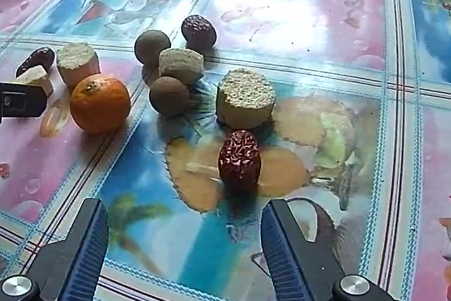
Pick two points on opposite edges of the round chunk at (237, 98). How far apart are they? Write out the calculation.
Real size ≈ 3.0 cm
Edge pixels: (216, 94), (273, 107)
Size in pixels = √((273 − 216)² + (107 − 94)²) = 58 px
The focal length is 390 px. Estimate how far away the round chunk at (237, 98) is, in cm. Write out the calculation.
Depth = focal length × real size / size in pixels = 390 × 3.0 / 58 = 20.2 cm
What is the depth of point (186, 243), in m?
0.165
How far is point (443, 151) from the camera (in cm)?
16.5
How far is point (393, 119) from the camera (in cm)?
18.5
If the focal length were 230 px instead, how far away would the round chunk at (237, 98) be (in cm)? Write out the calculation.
Depth = focal length × real size / size in pixels = 230 × 3.0 / 58 = 11.9 cm
